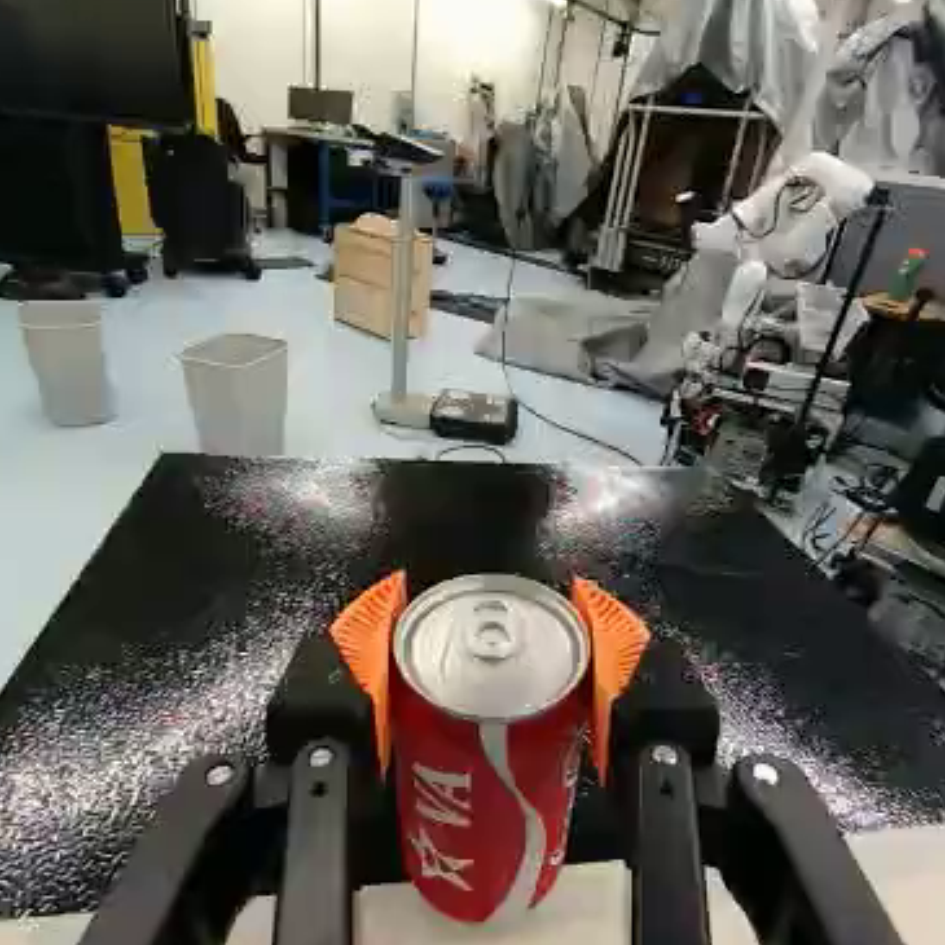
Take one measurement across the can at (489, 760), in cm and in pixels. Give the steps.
Actual size: about 11.4 cm
Edges: (489, 576), (489, 917)
Apparent size = 917 - 576 = 341 px
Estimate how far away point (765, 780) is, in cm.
12.3
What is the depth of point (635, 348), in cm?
374.7
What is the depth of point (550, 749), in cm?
17.0
